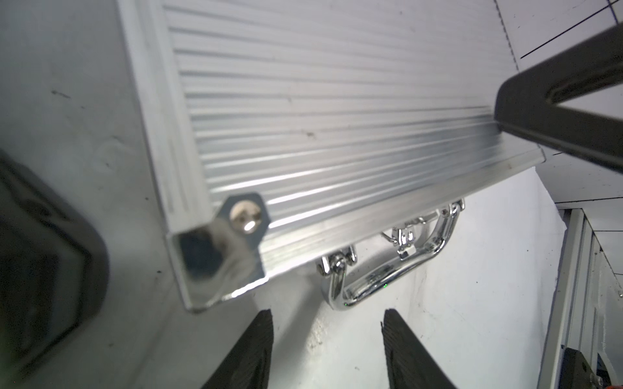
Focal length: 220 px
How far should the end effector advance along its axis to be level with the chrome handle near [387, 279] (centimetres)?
3.7
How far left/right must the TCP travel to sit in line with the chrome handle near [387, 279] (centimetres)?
4.2 right
